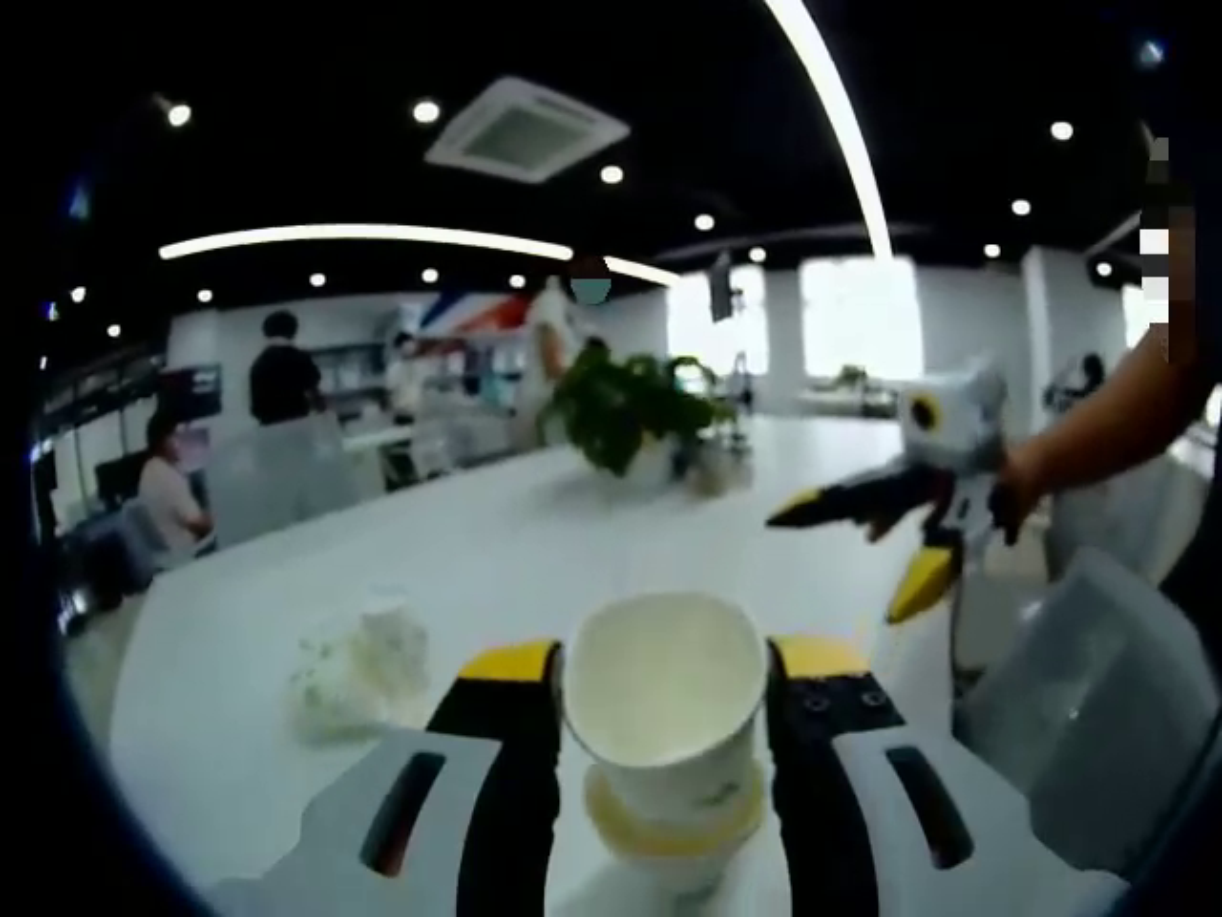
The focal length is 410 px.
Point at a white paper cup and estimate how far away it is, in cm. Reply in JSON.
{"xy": [673, 711], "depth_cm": 8.7}
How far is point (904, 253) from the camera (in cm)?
393.7
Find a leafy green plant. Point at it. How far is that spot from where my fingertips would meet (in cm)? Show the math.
Where the fingertips would meet: pixel (644, 626), depth ≈ 12.4 cm
Leafy green plant: pixel (613, 405), depth ≈ 71.0 cm
Ahead = object depth − fingertip depth = 71.0 − 12.4 = 58.6 cm
Right of the fingertips ≈ -6.5 cm
Down from the fingertips ≈ -16.3 cm
Straight-line distance = √(ahead² + right² + down²) = √(58.6² + (-6.5)² + (-16.3)²) = 61.2 cm
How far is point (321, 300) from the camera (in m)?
3.319
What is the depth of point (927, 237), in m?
3.576
